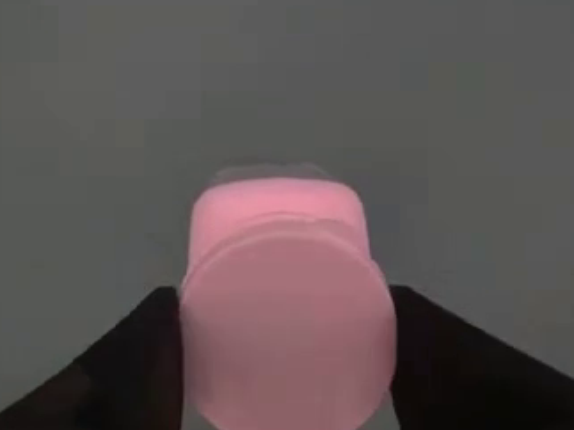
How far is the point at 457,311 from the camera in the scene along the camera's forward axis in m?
0.187

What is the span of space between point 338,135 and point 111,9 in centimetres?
7.6

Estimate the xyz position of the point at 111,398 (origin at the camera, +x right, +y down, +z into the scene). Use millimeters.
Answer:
(-20, 21, 64)

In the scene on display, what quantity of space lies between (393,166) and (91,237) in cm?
9.5

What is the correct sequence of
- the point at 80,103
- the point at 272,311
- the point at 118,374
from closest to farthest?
the point at 118,374 → the point at 272,311 → the point at 80,103

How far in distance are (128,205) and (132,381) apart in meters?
0.111

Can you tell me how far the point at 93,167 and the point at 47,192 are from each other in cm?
1.7

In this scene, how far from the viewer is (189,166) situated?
0.172 meters

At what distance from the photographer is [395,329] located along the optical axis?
9.6 cm

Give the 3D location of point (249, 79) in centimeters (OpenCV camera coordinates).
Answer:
(-1.1, -4.0, 16.9)

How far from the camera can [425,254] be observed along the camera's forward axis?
18.3cm

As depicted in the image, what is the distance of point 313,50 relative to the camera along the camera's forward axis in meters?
0.168

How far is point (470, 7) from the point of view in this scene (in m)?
0.169

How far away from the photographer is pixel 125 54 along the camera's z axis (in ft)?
0.540

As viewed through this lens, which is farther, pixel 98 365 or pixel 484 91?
pixel 484 91

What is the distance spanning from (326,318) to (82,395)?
0.142 ft

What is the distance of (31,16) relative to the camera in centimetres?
16.1

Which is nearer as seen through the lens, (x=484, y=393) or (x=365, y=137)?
(x=484, y=393)

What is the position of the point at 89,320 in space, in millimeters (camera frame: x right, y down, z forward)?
(-64, 34, 180)

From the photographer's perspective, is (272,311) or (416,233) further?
(416,233)

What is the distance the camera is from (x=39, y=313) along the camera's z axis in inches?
7.01

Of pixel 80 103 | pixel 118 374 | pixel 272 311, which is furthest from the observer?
pixel 80 103
